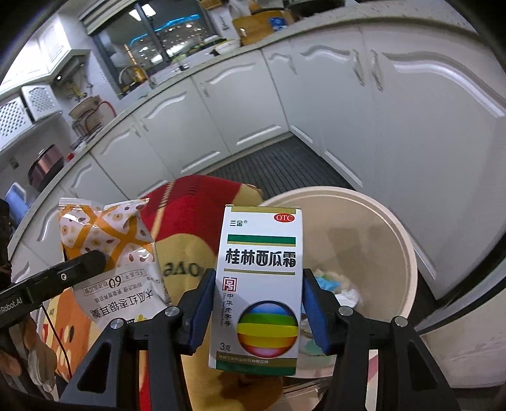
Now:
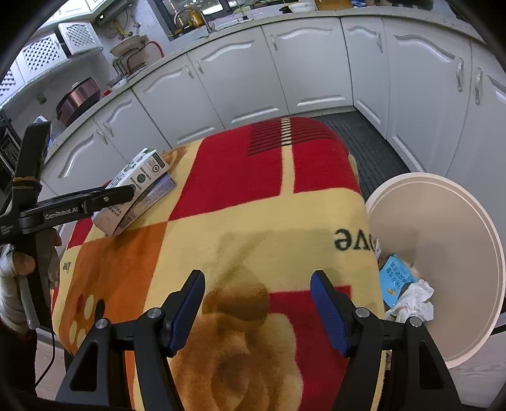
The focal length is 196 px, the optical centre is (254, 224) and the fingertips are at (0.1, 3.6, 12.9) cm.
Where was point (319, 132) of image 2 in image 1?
[187, 190]
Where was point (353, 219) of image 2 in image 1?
[178, 254]
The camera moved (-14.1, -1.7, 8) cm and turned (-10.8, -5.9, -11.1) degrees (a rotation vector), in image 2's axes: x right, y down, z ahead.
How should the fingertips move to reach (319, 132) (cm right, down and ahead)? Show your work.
Match in image 1: (187, 190)
Lens distortion: too large to triangulate
Depth ~ 20.6 cm
Right of the camera ~ 7.7 cm
Down from the camera ~ -11.0 cm
From the fingertips = (right, down, depth) - fingertips = (7.7, -11.0, 20.6) - (0.1, 3.6, 12.9) = (7.6, -14.6, 7.7) cm
Would closing now pinch that exact spot? no
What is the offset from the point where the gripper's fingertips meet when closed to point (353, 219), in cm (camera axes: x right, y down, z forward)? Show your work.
Match in image 1: (178, 254)
Lens distortion: too large to triangulate
Depth ~ 13.6 cm
Right of the camera ~ 7.6 cm
Down from the camera ~ -0.4 cm
From the fingertips = (right, down, depth) - fingertips = (7.6, -0.4, 13.6) - (0.1, 3.6, 12.9) = (7.5, -4.0, 0.7) cm
Would closing now pinch that exact spot? no
